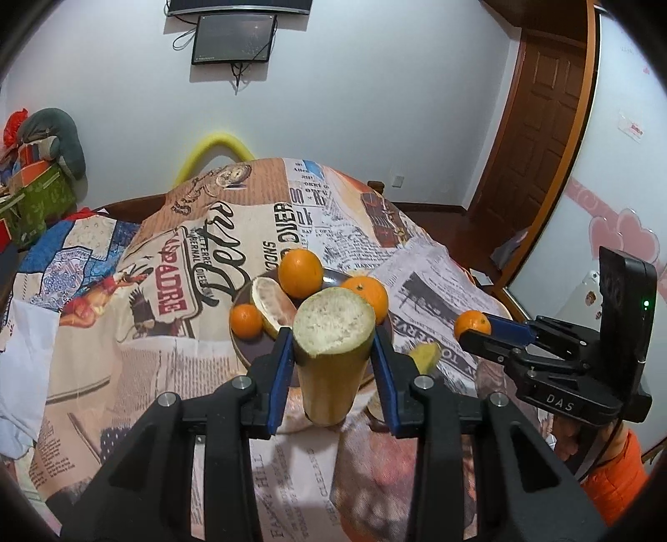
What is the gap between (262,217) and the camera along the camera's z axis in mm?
495

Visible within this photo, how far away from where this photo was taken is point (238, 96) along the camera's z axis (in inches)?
41.92

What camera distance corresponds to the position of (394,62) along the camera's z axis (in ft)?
3.850

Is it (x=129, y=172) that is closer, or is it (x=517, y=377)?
(x=517, y=377)

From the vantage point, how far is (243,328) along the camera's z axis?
0.824ft

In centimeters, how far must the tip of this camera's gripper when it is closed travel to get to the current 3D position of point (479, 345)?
11.5

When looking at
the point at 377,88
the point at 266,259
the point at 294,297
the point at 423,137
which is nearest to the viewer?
the point at 294,297

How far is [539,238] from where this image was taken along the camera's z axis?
1.043m

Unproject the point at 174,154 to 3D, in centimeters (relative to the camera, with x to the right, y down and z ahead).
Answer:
(-88.9, -63.7, 111.5)

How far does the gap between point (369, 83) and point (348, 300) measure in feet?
5.299

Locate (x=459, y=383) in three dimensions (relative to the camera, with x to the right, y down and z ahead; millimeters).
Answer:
(151, 139, 264)

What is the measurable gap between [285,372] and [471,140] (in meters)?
2.356

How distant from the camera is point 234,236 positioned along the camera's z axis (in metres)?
0.441

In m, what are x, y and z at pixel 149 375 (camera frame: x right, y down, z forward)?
(-0.189, 0.109, 0.195)

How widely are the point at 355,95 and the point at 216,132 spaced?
828 millimetres

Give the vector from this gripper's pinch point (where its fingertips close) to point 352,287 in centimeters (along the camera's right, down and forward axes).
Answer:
(2.0, -1.3, 16.8)

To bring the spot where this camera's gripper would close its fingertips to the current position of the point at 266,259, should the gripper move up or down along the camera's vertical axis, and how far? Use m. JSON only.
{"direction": "up", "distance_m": 0.050}

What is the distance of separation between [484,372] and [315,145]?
148.3cm

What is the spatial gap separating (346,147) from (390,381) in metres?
1.643

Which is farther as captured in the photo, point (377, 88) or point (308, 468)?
point (377, 88)

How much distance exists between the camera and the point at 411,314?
0.353 metres

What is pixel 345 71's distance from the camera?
1.152 meters

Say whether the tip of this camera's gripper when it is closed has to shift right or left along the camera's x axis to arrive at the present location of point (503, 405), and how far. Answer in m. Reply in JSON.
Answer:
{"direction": "right", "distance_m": 0.054}

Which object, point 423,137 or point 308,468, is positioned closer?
point 308,468

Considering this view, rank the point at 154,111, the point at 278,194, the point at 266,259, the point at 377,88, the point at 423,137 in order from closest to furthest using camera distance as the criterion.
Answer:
the point at 266,259, the point at 278,194, the point at 154,111, the point at 377,88, the point at 423,137

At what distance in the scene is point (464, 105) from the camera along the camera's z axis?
1.516 metres

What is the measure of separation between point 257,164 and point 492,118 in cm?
217.9
